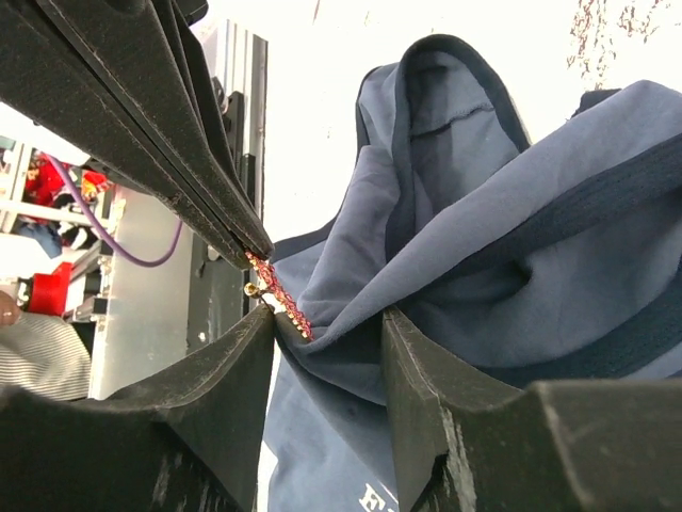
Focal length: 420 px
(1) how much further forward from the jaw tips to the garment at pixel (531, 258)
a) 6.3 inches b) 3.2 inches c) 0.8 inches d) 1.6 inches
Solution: c
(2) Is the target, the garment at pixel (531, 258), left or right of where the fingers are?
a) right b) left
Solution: a
